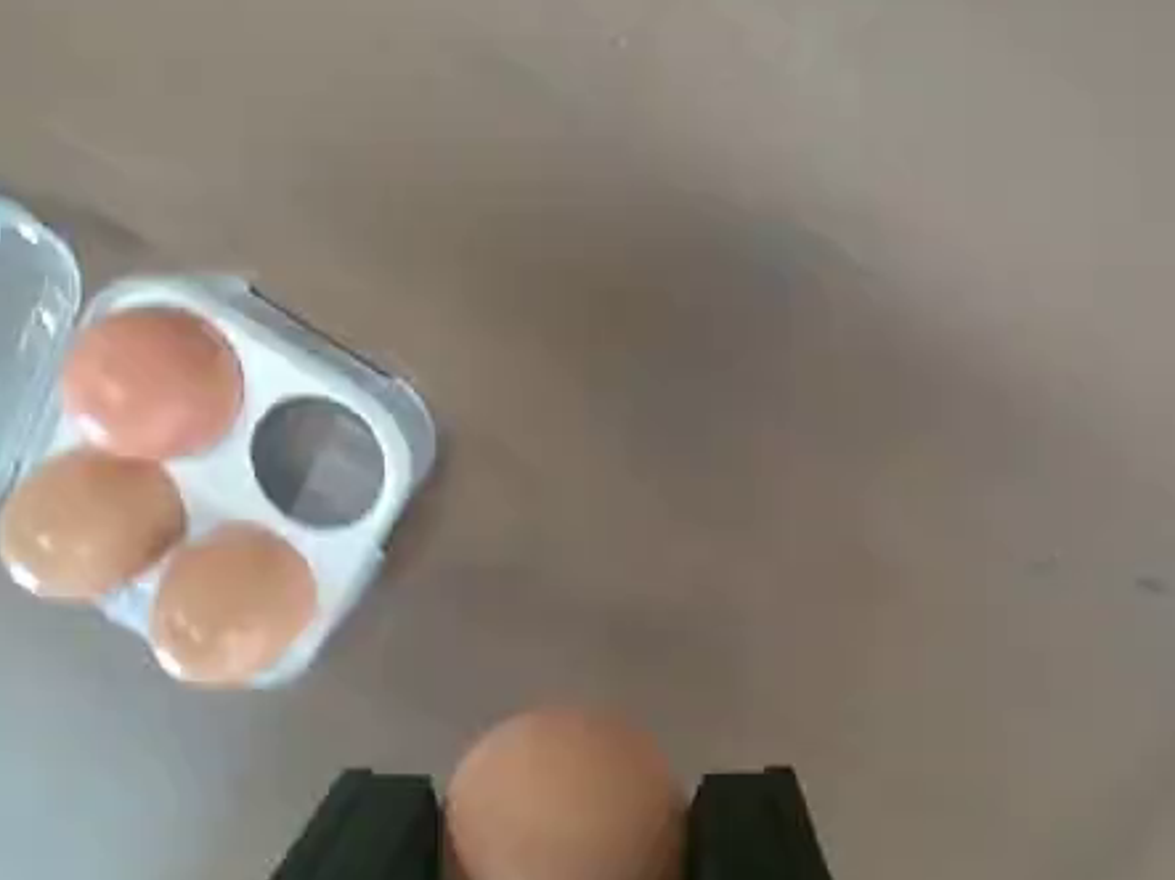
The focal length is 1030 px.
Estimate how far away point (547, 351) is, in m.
0.307
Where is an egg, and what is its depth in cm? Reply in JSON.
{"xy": [91, 518], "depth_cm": 28.2}
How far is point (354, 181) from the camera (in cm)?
29.8
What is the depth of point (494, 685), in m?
0.344
